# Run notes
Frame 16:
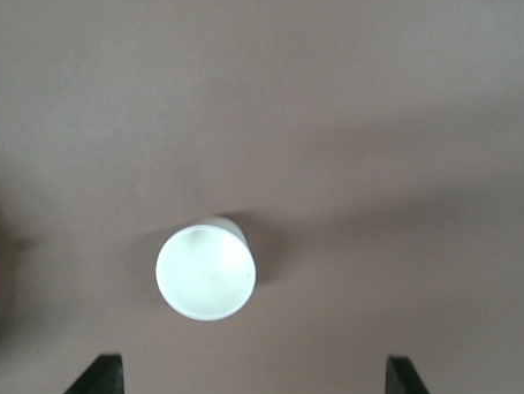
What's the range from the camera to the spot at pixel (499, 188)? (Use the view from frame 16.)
Its depth is about 16.7 inches.

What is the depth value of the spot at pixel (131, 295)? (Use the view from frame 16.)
Depth: 17.3 inches.

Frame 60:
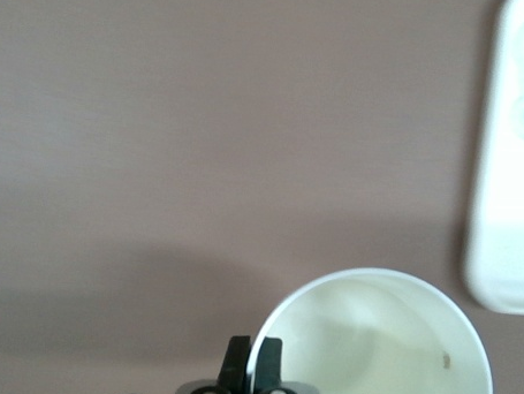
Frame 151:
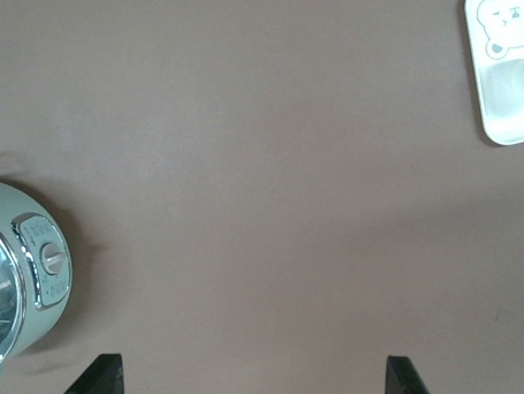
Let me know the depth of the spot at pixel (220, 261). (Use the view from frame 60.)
The spot at pixel (220, 261) sits about 10.9 inches away.

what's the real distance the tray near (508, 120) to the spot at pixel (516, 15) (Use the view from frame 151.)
Approximately 5.5 inches.

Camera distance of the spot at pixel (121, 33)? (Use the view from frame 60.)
Close to 10.5 inches.

